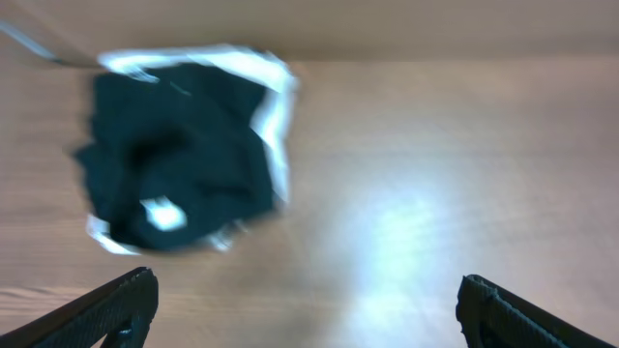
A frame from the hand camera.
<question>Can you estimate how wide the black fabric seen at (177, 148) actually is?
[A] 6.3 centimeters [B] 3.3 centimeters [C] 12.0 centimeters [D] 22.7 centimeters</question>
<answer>D</answer>
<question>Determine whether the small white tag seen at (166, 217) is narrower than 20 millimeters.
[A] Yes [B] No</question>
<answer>B</answer>
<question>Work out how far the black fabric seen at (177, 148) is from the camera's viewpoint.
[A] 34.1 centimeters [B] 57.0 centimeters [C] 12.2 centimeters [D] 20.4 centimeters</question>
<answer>A</answer>
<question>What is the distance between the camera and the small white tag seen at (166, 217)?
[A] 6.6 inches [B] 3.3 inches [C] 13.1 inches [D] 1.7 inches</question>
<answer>C</answer>
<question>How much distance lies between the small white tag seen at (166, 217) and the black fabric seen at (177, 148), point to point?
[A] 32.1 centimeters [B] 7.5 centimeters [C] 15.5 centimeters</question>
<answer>B</answer>
